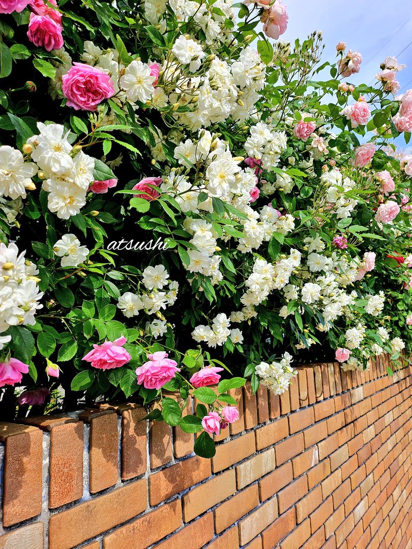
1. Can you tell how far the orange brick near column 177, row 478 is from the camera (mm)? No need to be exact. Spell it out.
one thousand eighty-three millimetres
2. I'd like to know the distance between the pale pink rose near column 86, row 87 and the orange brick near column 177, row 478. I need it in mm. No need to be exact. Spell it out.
eight hundred millimetres
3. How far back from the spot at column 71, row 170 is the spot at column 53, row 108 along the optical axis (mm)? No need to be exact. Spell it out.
one hundred ninety-five millimetres
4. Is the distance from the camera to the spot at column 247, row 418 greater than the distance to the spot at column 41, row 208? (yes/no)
yes
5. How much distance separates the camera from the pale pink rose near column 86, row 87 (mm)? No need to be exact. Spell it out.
nine hundred thirty-three millimetres
